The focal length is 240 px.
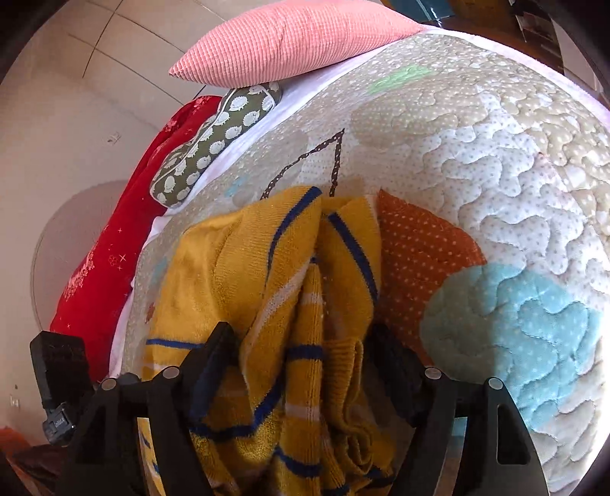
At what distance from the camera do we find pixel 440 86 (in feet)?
0.412

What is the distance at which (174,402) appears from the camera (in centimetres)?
5.6

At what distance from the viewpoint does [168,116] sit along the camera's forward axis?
1.666 meters

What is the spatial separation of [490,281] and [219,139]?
0.533 meters

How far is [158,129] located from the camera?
177.1 cm

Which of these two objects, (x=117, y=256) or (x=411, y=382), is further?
(x=117, y=256)

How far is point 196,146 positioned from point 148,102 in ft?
6.555

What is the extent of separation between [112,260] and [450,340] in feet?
2.731

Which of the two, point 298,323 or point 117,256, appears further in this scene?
point 117,256

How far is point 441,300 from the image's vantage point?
94 mm

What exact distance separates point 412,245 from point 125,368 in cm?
62.1

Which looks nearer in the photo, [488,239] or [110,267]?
[488,239]

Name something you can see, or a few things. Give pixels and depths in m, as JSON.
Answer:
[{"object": "red cushion", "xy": [126, 237], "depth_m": 0.602}, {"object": "sweater", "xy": [289, 286], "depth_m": 0.091}]

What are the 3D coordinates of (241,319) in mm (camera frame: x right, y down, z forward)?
(-30, 28, 111)

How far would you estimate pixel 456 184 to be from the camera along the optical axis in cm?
10.6

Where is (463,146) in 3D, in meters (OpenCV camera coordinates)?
(0.100, -0.072, 0.105)

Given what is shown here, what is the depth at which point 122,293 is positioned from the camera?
2.054ft

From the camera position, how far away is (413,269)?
109 millimetres
